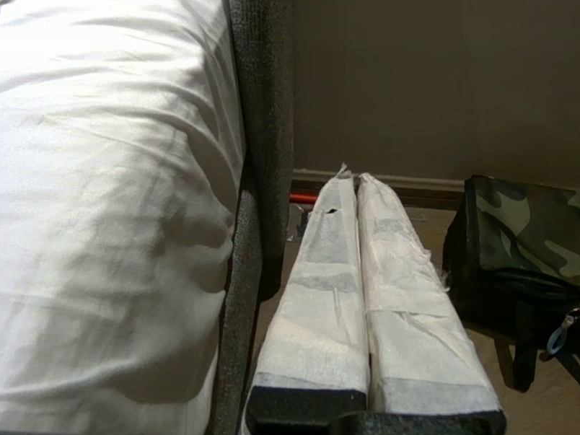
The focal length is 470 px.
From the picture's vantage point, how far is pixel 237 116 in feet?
1.744

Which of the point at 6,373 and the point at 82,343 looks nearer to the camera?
the point at 6,373

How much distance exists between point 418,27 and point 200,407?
623 millimetres

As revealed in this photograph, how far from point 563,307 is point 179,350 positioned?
2.034ft

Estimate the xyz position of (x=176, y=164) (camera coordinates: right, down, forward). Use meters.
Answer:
(-0.081, -0.038, 0.337)

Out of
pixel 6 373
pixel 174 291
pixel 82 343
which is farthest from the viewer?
pixel 174 291

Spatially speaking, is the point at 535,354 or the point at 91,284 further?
the point at 535,354

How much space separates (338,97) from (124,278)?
0.647m

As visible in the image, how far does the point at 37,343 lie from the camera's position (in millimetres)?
211

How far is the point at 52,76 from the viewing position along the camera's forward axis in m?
0.322

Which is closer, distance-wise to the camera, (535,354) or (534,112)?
(535,354)

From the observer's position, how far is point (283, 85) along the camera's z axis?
1.926 ft

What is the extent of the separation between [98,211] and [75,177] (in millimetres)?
25

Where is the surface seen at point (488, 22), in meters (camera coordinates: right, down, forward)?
(0.303, -0.298, 0.701)

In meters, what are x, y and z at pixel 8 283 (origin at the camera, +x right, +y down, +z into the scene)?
(-0.129, 0.030, 0.220)

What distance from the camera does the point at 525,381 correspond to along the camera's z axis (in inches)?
29.47

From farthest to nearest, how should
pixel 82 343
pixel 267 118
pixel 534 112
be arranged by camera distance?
pixel 534 112 → pixel 267 118 → pixel 82 343

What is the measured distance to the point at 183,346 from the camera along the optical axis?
32.9 cm

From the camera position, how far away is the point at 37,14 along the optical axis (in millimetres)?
369

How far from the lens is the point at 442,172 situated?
944 mm

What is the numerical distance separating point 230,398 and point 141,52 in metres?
0.385

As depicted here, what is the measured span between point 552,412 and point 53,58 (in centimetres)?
82.0

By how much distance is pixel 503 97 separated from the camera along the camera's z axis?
79.5 cm
